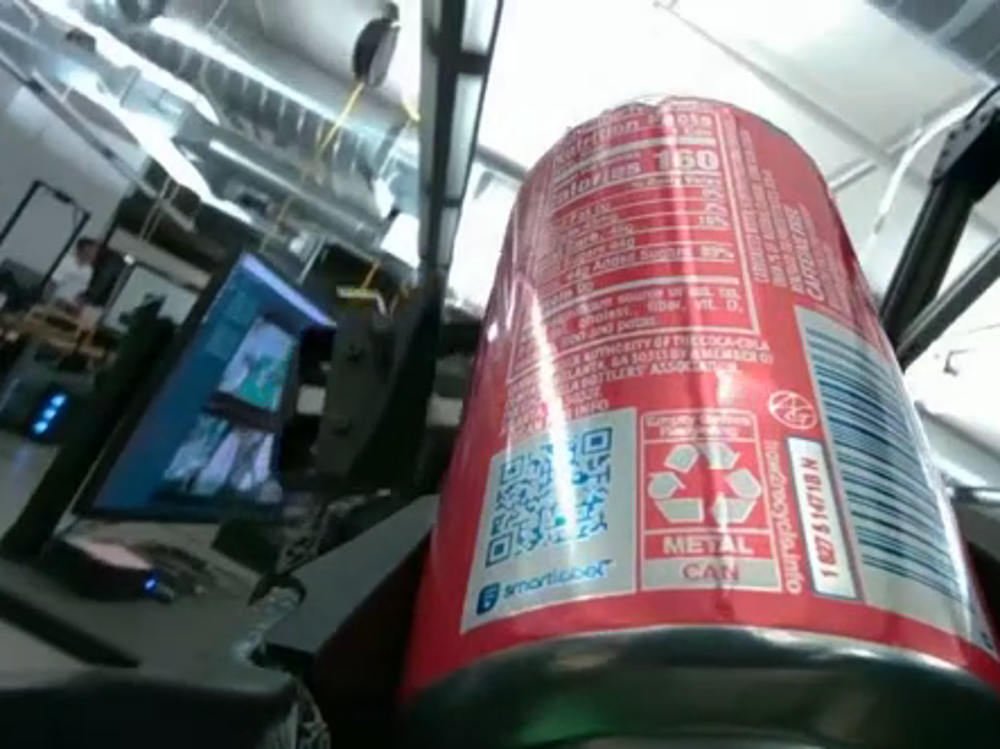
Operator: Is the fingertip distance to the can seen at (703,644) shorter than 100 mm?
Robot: Yes
